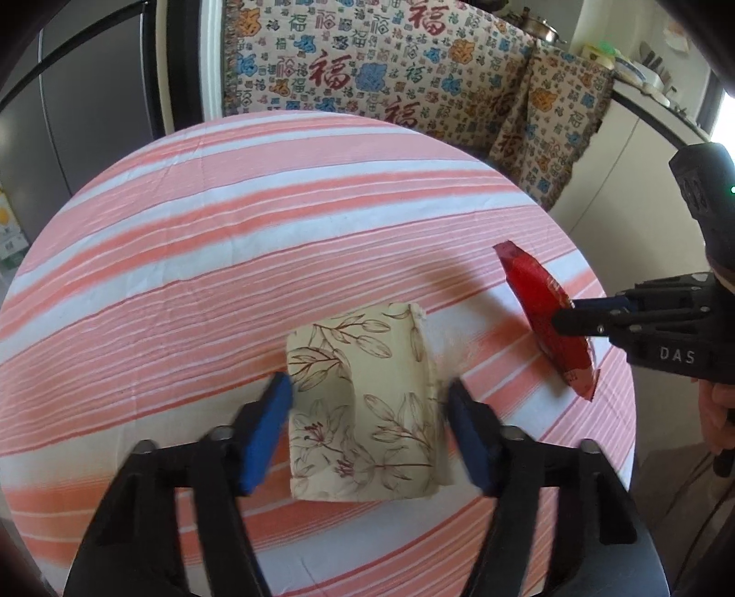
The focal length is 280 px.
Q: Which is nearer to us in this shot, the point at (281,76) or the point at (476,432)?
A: point at (476,432)
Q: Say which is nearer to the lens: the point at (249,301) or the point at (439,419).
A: point at (439,419)
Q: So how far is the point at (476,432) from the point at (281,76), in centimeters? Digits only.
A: 82.4
